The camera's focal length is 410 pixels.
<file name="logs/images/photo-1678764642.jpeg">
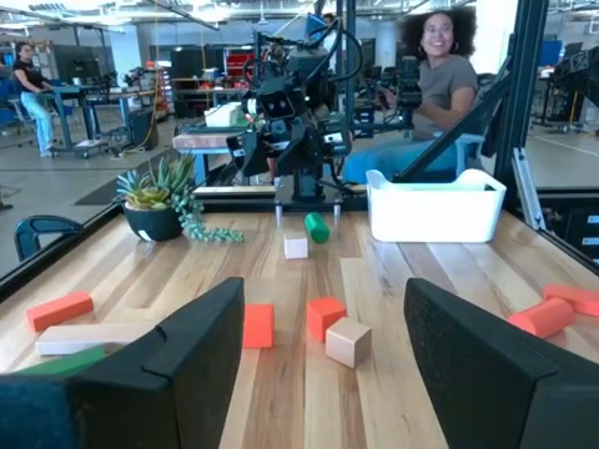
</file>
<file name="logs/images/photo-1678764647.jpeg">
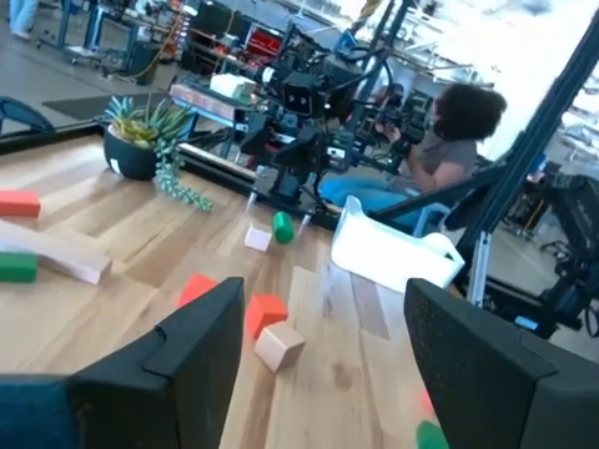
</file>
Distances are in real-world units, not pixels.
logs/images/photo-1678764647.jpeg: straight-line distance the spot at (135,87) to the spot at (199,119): 310 centimeters.
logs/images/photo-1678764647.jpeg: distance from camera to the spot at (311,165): 56 centimeters.
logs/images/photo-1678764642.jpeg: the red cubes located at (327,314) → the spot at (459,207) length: 31 centimeters.
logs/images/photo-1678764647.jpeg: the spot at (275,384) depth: 35 centimeters.
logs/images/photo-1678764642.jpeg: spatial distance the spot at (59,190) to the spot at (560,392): 451 centimeters.
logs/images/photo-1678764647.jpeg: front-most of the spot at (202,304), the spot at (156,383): The spot at (156,383).
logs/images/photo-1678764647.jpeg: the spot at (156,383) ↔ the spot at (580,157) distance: 392 centimeters.
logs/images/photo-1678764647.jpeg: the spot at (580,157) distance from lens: 321 centimeters.
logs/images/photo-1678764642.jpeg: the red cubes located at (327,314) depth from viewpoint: 39 centimeters.
